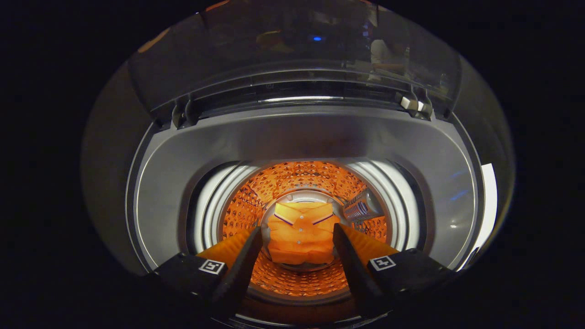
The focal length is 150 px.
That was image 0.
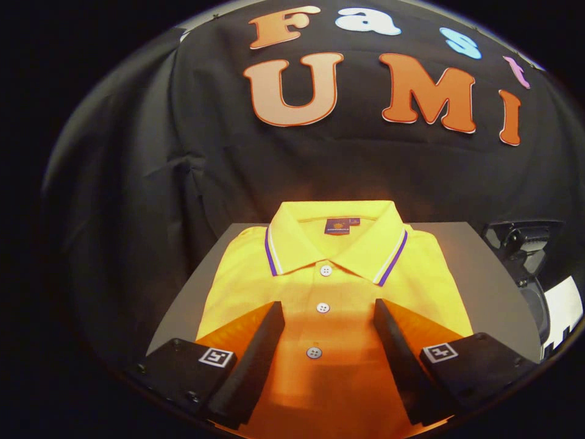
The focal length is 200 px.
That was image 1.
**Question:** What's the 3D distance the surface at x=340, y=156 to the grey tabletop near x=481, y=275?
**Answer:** ~54.9 centimetres.

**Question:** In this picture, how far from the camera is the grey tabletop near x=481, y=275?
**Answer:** ~14.7 centimetres.

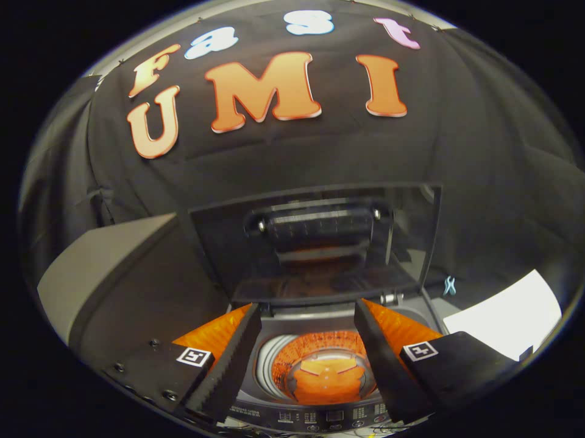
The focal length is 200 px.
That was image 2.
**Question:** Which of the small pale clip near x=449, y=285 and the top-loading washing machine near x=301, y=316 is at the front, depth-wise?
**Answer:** The top-loading washing machine.

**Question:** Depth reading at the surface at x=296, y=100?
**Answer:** ~52.7 centimetres.

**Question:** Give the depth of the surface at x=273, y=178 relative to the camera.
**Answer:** ~66.1 centimetres.

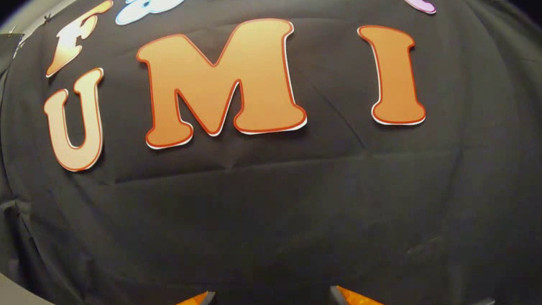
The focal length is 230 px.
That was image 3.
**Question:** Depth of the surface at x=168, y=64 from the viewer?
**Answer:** ~48.1 centimetres.

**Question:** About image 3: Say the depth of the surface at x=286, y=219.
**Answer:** ~52.1 centimetres.

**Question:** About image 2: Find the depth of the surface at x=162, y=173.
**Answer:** ~65.7 centimetres.

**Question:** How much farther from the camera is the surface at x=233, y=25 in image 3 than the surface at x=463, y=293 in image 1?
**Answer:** 34.1 centimetres.

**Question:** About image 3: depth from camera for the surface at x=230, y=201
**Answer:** ~51.7 centimetres.

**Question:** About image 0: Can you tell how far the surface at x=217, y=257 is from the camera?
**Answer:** ~7.8 centimetres.

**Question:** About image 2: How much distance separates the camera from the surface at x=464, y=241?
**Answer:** ~74.9 centimetres.

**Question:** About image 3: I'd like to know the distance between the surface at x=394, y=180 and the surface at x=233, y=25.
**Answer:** ~58.6 centimetres.

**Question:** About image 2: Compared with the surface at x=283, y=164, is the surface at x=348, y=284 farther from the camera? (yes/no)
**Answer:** No.

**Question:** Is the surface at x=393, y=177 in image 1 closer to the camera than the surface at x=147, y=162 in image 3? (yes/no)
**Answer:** No.

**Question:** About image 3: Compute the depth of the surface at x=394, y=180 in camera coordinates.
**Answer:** ~51.2 centimetres.

